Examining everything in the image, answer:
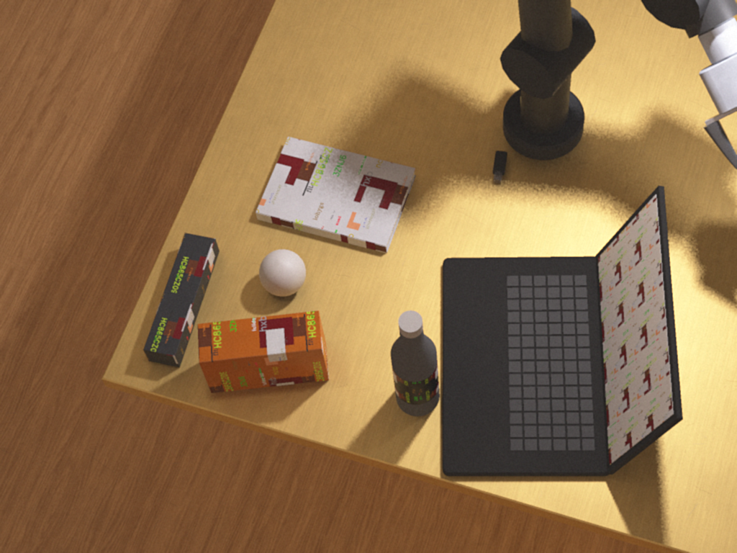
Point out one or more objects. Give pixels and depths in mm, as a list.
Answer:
- box (181, 300): 2061 mm
- plug (499, 165): 2161 mm

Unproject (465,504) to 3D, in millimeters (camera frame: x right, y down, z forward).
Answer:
(179, 420, 2705)

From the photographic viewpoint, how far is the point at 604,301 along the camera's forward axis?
202.3 centimetres

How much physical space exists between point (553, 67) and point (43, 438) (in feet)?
4.444

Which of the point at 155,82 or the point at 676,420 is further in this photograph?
the point at 155,82

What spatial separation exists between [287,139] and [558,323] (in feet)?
1.640

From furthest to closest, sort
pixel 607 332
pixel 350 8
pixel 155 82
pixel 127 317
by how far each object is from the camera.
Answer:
pixel 155 82 > pixel 127 317 > pixel 350 8 > pixel 607 332

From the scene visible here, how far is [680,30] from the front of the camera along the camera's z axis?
2269mm

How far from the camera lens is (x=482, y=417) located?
6.481 feet

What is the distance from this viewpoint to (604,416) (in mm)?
1964

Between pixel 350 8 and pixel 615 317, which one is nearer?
pixel 615 317

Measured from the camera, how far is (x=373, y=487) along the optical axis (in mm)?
2733

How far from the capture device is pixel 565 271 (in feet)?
6.797

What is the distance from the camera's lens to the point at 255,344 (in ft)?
6.398

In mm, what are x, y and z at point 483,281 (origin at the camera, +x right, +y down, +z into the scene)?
(162, 7, 2073)

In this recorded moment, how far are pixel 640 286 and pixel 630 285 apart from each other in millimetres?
30

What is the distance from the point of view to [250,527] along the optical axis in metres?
2.713

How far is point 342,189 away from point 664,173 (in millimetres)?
474
